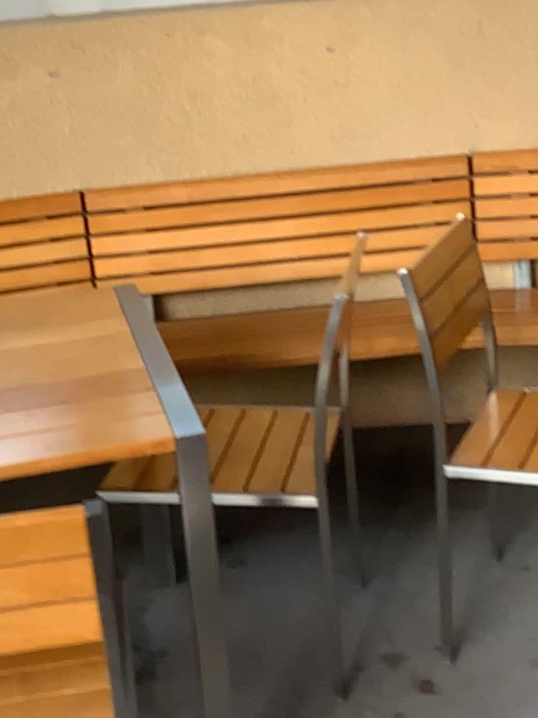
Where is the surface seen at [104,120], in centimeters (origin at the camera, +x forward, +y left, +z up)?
(355, 45, 66)

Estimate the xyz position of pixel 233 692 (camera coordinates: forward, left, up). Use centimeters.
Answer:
(266, 7, -66)

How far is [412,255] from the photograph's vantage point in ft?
11.9

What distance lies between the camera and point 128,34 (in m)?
3.50

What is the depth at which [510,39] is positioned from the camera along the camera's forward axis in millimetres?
3523

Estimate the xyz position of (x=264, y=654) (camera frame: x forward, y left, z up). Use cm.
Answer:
(279, 1, -62)

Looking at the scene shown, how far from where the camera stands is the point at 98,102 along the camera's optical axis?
11.6ft

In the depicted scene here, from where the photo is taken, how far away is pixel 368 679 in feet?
8.80

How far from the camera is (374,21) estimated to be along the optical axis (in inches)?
139

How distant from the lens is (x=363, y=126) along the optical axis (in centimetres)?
361

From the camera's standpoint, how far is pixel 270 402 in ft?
11.9

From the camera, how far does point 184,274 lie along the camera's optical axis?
3.60 m
